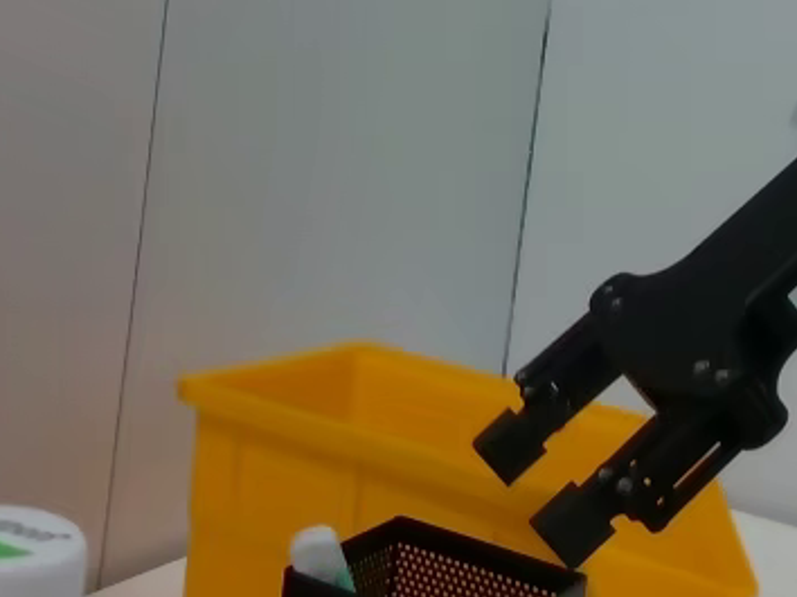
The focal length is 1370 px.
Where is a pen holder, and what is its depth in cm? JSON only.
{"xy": [431, 582], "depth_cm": 46.7}
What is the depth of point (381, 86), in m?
0.816
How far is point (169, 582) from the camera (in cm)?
67.1
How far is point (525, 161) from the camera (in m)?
0.989
